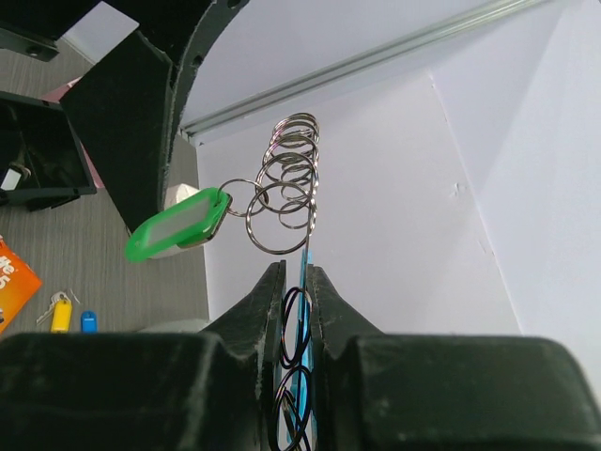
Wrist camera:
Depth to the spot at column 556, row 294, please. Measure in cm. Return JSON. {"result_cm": 61.1}
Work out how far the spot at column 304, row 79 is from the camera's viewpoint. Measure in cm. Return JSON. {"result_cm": 86.9}
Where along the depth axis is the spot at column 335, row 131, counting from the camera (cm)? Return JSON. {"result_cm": 84.2}
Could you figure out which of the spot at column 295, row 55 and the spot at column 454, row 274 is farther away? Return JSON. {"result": "spot at column 295, row 55"}
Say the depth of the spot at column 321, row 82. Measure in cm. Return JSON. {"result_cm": 86.2}
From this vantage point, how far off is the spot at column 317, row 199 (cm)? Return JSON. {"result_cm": 80.8}
